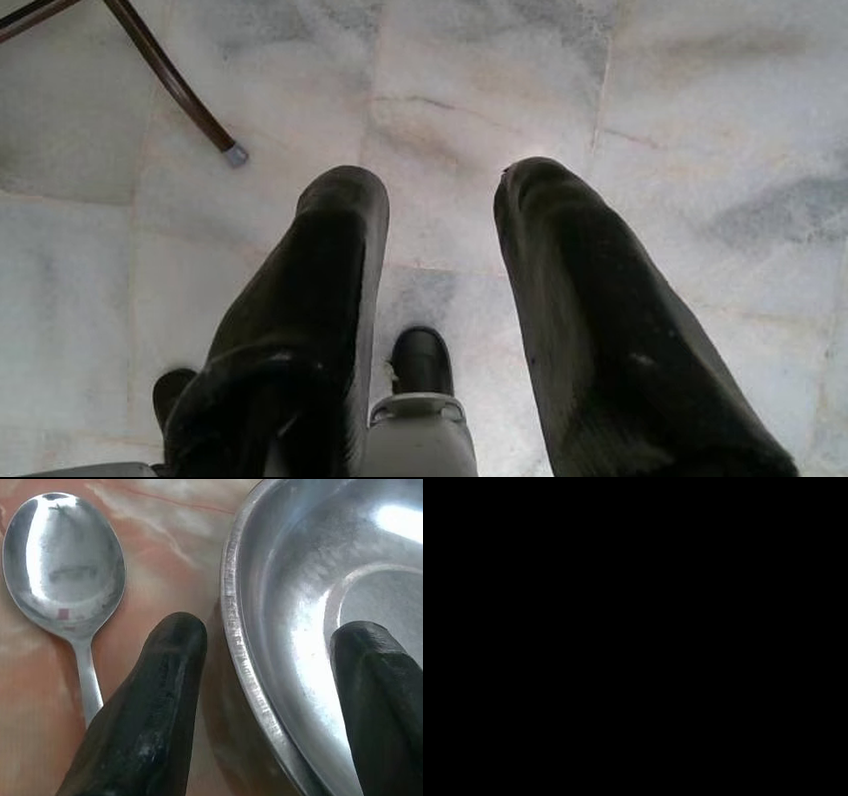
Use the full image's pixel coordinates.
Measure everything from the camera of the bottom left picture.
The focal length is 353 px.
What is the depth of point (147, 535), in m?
0.153
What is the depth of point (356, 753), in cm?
8.4
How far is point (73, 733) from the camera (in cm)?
10.4
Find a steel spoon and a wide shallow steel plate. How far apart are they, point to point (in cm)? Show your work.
Steel spoon: pixel (64, 580), depth ≈ 11.4 cm
Wide shallow steel plate: pixel (372, 609), depth ≈ 15.5 cm
Difference in the image plane ≈ 11.5 cm
Depth difference = 15.5 - 11.4 = 4.1 cm
Straight-line distance = sqrt(difference in the image plane^2 + depth difference^2) = sqrt(11.5^2 + 4.1^2) = 12.2 cm
